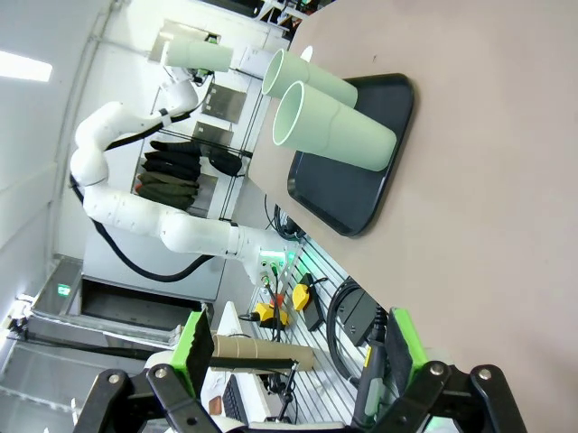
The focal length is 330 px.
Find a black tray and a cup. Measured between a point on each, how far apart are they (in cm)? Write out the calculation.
Black tray: pixel (341, 193), depth ≈ 54.7 cm
Cup: pixel (313, 124), depth ≈ 37.4 cm
Gap across the image ≈ 8.8 cm
Depth gap = 54.7 - 37.4 = 17.3 cm
Distance = √(gap across the image² + depth gap²) = √(8.8² + 17.3²) = 19.4 cm
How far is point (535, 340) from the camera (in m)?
0.212
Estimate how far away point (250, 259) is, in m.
0.982
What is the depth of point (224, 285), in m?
4.369
